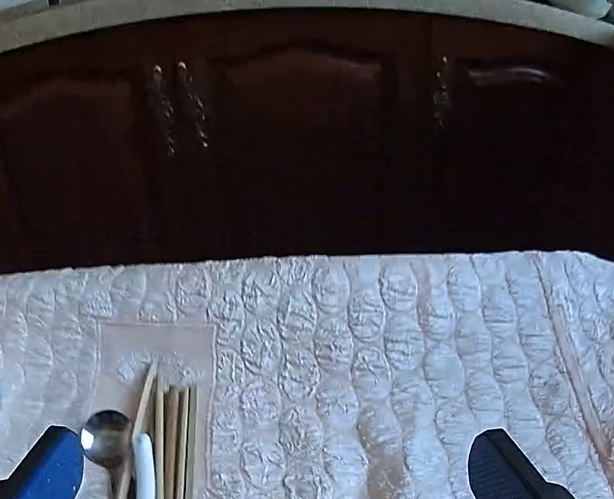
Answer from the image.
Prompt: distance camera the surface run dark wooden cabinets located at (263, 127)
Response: 73.2 centimeters

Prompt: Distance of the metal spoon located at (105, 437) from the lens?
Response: 28.2 centimeters

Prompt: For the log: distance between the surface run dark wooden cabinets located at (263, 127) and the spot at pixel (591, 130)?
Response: 63.7 centimeters

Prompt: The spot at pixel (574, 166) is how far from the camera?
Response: 82.6 centimeters

